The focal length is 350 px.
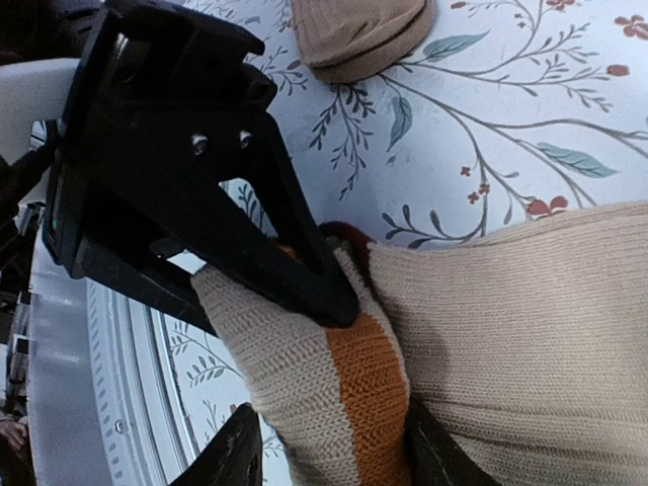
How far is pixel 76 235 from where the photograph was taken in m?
0.087

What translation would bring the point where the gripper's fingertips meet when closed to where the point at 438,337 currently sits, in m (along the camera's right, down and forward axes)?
(0.032, -0.024, 0.002)

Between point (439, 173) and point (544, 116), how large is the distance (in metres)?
0.044

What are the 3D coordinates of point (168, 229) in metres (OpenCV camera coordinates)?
(-0.038, -0.003, 0.079)

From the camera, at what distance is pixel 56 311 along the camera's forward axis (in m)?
0.359

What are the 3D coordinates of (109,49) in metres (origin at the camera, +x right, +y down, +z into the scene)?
(-0.055, -0.049, 0.067)

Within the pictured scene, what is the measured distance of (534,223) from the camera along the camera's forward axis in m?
0.091

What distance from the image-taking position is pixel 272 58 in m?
0.206

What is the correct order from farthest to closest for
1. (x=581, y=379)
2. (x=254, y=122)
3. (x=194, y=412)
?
1. (x=194, y=412)
2. (x=254, y=122)
3. (x=581, y=379)

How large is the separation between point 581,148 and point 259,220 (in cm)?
13.9

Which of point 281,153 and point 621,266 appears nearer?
point 621,266

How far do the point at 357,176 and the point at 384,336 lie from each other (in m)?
0.072

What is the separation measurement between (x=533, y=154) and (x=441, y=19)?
87 mm

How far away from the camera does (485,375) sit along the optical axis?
8.3 cm

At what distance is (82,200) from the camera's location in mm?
80

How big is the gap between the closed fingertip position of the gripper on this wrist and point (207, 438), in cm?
9.1

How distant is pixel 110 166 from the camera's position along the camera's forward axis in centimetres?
7.3

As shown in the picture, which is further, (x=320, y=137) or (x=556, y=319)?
(x=320, y=137)

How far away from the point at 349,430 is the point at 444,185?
0.085 metres

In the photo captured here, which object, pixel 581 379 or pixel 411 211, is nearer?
pixel 581 379

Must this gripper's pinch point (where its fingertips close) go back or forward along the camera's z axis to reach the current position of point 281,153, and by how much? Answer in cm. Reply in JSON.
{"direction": "forward", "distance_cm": 2.0}

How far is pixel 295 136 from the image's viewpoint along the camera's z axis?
0.167 metres

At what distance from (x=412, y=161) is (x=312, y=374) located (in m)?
0.087

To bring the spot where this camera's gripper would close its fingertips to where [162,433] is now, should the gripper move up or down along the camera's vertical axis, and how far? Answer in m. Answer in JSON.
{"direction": "down", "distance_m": 0.060}

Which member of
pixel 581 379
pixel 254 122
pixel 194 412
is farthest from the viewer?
pixel 194 412

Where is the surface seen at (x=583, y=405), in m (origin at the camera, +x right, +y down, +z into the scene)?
(0.067, 0.043, 0.065)

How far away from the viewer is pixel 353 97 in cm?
15.2
